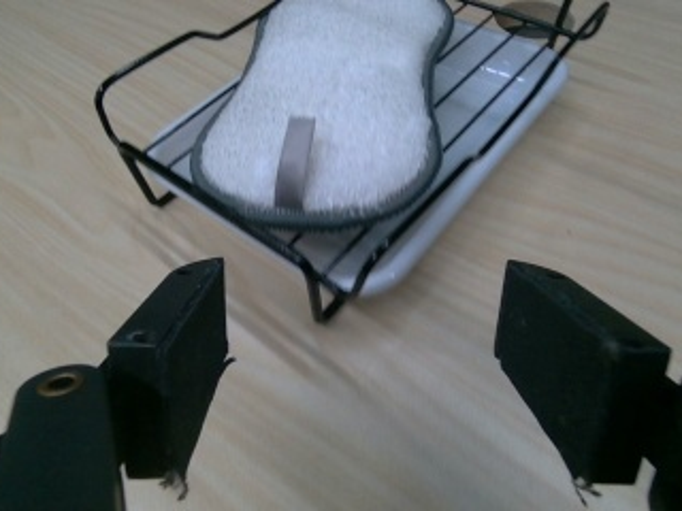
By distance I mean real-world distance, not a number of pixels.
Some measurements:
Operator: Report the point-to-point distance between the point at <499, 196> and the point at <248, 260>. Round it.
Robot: approximately 0.12 meters
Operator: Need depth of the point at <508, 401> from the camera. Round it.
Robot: approximately 0.16 meters
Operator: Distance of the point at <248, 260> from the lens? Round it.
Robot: approximately 0.20 meters
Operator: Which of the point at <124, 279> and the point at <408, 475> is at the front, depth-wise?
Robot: the point at <408, 475>
